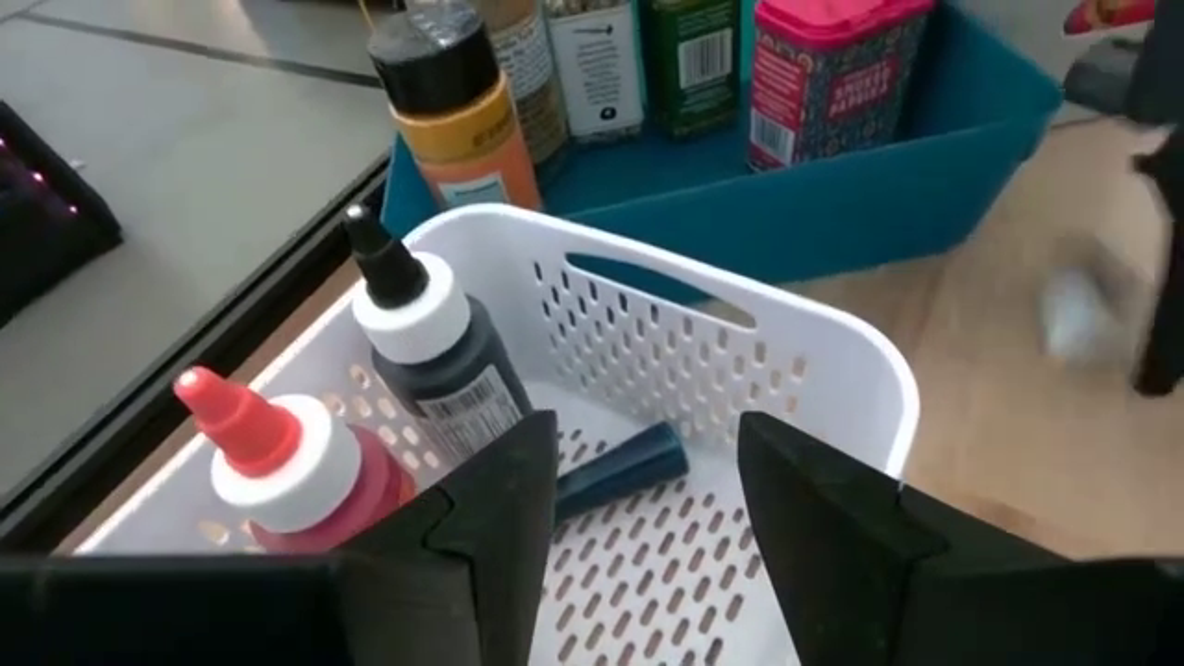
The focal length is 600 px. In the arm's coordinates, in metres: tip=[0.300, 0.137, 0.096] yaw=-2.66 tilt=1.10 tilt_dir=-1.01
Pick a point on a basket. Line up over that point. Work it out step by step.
Basket: pixel (631, 361)
Spot straight below the gripper: (681, 621)
Error right in the image ~ -0.008 m
Error up in the image ~ 0.071 m
Image right, in the arm's axes = (cos(yaw), sin(yaw)) = (cos(-2.66), sin(-2.66)) = (-0.886, -0.463)
Image up, in the arm's axes = (-sin(yaw), cos(yaw)) = (0.463, -0.886)
Move = error right * image right + error up * image up = -0.008 * (-0.886, -0.463) + 0.071 * (0.463, -0.886) = (0.040, -0.059) m
Target = tip + move = (0.300, 0.137) + (0.040, -0.059) = (0.340, 0.078) m
Distance to move = sqrt(0.040**2 + (-0.059)**2) = 0.071 m
Lined up before moving (within 0.02 m)? 0.071 >= 0.02, so no
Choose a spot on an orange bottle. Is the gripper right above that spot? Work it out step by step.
Orange bottle: pixel (446, 84)
Spot straight below the gripper: (681, 621)
Error right in the image ~ -0.064 m
Error up in the image ~ 0.152 m
Image right, in the arm's axes = (cos(yaw), sin(yaw)) = (cos(-2.66), sin(-2.66)) = (-0.886, -0.463)
Image up, in the arm's axes = (-sin(yaw), cos(yaw)) = (0.463, -0.886)
Move = error right * image right + error up * image up = -0.064 * (-0.886, -0.463) + 0.152 * (0.463, -0.886) = (0.127, -0.105) m
Target = tip + move = (0.300, 0.137) + (0.127, -0.105) = (0.427, 0.032) m
Distance to move = sqrt(0.127**2 + (-0.105)**2) = 0.165 m
Lined up (within 0.02 m)? 0.165 >= 0.02, so no
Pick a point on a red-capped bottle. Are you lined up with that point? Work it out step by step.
Red-capped bottle: pixel (306, 472)
Spot straight below the gripper: (681, 621)
Error right in the image ~ -0.072 m
Error up in the image ~ 0.004 m
Image right, in the arm's axes = (cos(yaw), sin(yaw)) = (cos(-2.66), sin(-2.66)) = (-0.886, -0.463)
Image up, in the arm's axes = (-sin(yaw), cos(yaw)) = (0.463, -0.886)
Move = error right * image right + error up * image up = -0.072 * (-0.886, -0.463) + 0.004 * (0.463, -0.886) = (0.066, 0.030) m
Target = tip + move = (0.300, 0.137) + (0.066, 0.030) = (0.366, 0.167) m
Distance to move = sqrt(0.066**2 + 0.030**2) = 0.072 m
Lined up (within 0.02 m)? 0.072 >= 0.02, so no
